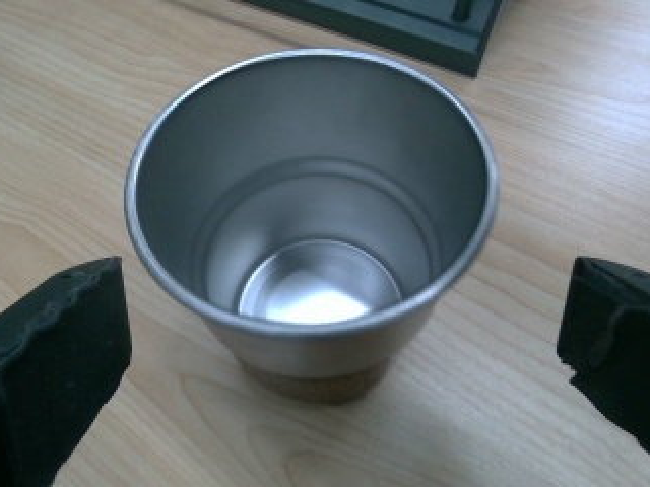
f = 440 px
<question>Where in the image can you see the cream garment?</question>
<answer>no cream garment in view</answer>
<question>Where in the image can you see the cup?</question>
<answer>(313, 214)</answer>
